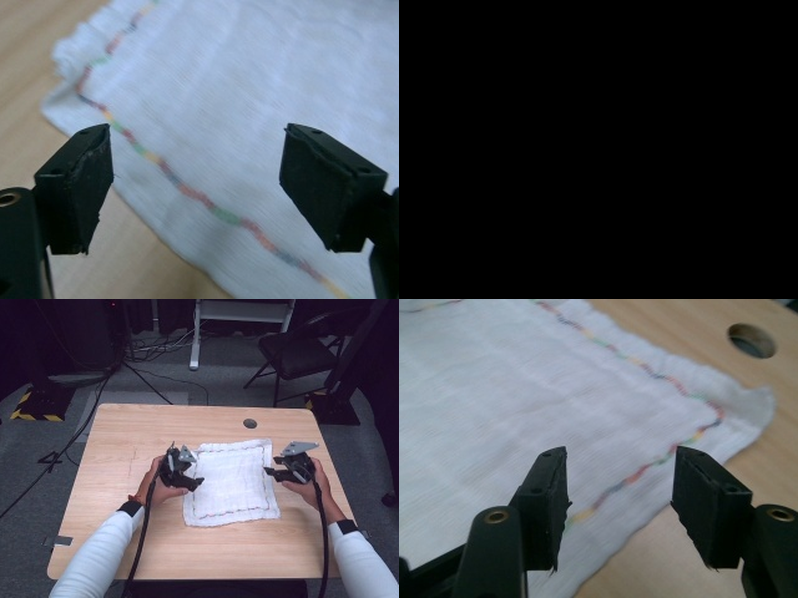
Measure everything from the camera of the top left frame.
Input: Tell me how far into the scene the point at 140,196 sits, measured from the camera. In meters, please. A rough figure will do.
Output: Approximately 0.15 meters
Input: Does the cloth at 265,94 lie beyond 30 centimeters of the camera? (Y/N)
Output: N
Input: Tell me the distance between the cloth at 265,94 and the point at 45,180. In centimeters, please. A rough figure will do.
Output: Approximately 14 centimeters
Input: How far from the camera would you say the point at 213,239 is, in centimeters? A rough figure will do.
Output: Approximately 14 centimeters
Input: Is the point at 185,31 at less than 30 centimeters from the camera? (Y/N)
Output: Y
